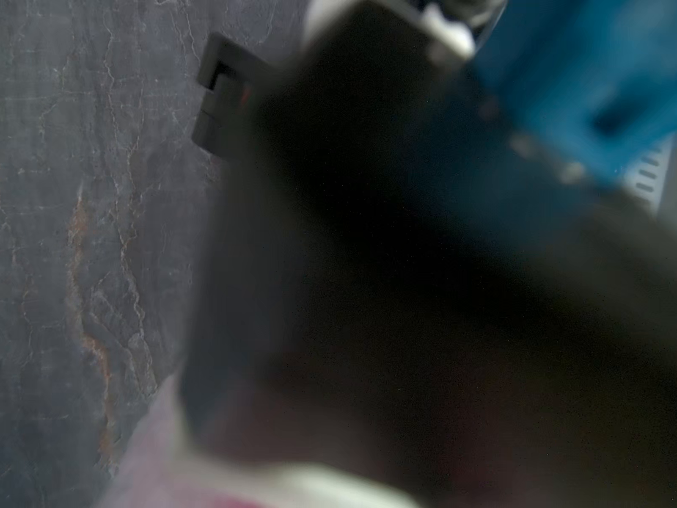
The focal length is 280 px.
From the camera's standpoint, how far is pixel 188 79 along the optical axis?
0.619 feet

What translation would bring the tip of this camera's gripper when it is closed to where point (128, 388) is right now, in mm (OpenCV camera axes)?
(-138, 35, 91)

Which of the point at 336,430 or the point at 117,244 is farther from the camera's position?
the point at 117,244

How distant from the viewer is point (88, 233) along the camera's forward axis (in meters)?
0.181

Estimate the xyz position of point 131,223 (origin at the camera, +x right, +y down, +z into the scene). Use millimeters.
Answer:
(-139, -19, 185)

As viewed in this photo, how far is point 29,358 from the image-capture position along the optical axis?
17.6cm

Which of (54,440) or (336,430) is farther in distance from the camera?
(54,440)

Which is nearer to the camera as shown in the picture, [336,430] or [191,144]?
[336,430]

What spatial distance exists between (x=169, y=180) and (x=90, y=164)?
5.0 centimetres

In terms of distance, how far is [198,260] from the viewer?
0.193 metres

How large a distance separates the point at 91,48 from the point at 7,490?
275 mm

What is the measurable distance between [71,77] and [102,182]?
66mm

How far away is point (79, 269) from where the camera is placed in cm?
18.0

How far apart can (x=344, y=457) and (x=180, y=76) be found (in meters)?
0.227

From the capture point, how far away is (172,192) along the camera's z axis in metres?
0.189

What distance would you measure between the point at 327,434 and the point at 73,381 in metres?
0.205

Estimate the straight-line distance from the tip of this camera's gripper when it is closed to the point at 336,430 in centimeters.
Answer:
2.1

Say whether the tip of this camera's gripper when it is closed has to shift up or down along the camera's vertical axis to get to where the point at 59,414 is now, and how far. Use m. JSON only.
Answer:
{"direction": "down", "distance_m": 0.050}

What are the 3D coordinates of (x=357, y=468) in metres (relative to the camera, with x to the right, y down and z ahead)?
(0.004, 0.046, 0.065)

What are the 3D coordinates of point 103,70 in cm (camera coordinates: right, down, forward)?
(-15.6, -11.4, 18.0)

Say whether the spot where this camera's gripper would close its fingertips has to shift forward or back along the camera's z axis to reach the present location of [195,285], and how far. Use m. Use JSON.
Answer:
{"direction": "forward", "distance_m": 0.097}

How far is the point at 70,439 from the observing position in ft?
0.595

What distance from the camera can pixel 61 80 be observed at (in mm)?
176

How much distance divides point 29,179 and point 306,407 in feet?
0.748

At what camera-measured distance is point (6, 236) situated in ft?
0.566
